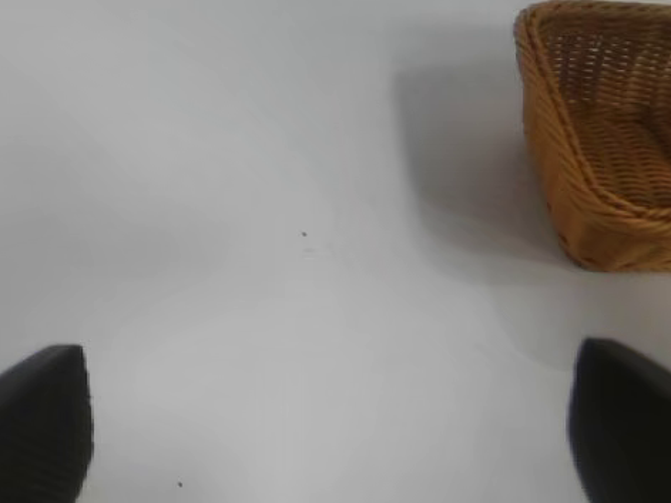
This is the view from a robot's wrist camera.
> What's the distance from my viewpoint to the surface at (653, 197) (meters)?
0.486 meters.
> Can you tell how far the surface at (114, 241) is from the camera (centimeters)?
44.0 centimeters.
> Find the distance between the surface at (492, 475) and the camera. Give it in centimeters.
37.6 centimeters.
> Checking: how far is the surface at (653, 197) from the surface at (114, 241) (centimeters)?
34.5 centimeters.
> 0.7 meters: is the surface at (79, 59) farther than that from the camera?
No.
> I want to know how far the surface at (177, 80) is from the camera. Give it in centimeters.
53.4 centimeters.
